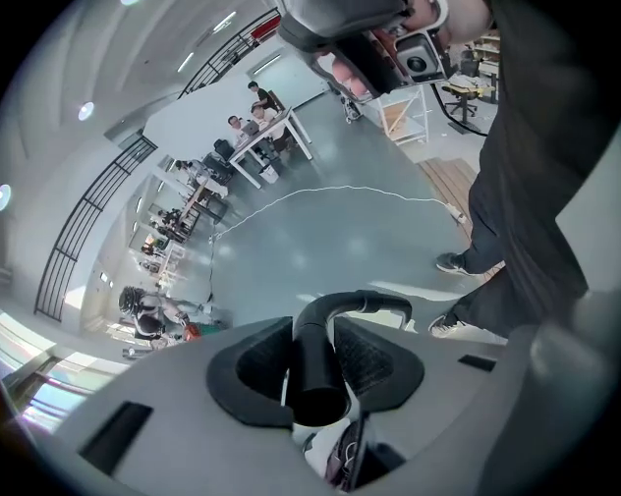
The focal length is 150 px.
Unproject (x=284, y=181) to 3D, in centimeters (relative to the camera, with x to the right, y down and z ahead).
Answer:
(-41.8, -107.0, 224.1)

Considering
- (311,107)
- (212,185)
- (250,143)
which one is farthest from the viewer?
(311,107)

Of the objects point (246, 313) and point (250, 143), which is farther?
point (250, 143)

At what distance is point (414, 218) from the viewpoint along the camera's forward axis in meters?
0.988

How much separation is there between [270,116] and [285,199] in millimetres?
1633

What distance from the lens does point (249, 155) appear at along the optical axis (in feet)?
8.635

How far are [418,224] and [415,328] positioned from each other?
28.45 inches

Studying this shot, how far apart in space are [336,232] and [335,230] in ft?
0.091

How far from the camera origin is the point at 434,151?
1.412 meters

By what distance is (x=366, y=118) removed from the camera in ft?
6.473

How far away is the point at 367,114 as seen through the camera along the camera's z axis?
74.00 inches

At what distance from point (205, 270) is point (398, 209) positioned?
3100mm

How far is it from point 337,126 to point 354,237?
2.456 meters

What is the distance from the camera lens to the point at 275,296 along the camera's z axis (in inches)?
53.57

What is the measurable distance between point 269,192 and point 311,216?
3.963 feet

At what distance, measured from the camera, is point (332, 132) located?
2.259 metres

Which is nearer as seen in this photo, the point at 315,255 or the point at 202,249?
the point at 315,255

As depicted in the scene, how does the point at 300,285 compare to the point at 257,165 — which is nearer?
the point at 300,285

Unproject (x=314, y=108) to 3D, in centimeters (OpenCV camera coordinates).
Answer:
(13.1, -444.7, 368.4)

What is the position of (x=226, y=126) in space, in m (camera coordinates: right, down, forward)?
(-2.547, -3.674, 3.377)

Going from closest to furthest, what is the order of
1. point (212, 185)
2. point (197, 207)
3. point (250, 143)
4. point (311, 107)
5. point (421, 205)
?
point (421, 205), point (250, 143), point (197, 207), point (212, 185), point (311, 107)

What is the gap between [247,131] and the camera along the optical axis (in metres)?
1.948

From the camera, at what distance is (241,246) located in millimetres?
2076
